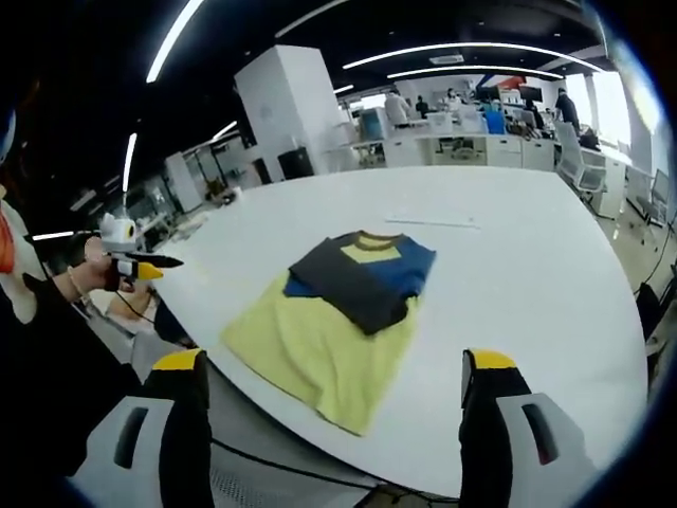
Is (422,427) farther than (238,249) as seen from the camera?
No

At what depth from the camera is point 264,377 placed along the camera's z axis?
32.7cm

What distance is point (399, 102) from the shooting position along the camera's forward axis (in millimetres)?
3488

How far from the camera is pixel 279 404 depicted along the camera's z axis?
10.99 inches

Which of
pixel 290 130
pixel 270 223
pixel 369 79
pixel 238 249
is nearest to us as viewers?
pixel 238 249

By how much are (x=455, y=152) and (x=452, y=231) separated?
4.418 metres

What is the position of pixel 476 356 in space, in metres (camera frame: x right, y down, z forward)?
(0.066, 0.047, 0.081)

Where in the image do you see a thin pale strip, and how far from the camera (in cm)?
(435, 223), 56.9 cm

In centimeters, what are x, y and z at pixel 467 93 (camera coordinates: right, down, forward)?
(350.5, -426.9, 397.6)

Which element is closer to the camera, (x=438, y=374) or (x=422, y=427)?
(x=422, y=427)

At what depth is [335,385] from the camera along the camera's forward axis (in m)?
0.286

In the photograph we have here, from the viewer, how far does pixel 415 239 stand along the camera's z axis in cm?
54.0

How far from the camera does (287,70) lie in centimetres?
219.4

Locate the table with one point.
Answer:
[529,275]

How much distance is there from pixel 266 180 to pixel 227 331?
11.946 ft

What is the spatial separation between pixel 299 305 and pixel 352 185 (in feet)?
2.446

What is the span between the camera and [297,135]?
9.026 ft

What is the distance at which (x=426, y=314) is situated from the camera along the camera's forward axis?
349 millimetres

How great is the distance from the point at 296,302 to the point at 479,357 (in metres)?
0.416
